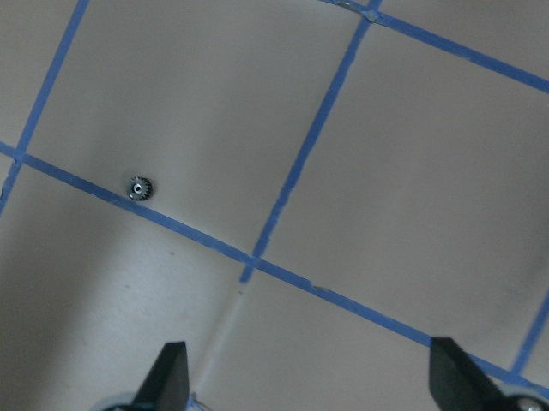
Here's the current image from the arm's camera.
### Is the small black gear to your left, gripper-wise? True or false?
true

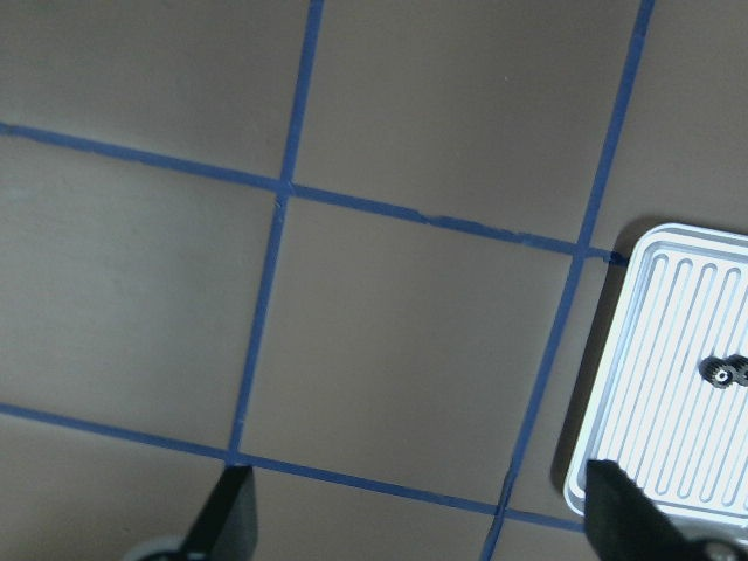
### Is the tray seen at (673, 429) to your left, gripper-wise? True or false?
false

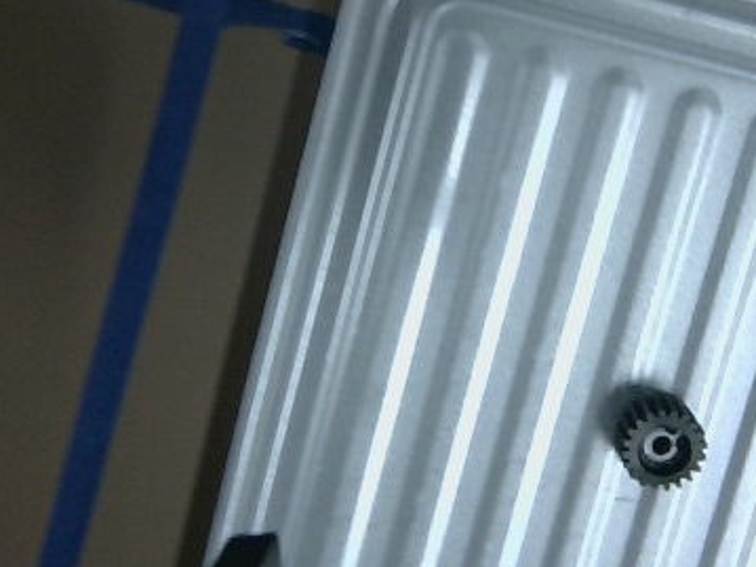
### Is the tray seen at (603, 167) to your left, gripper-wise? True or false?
false

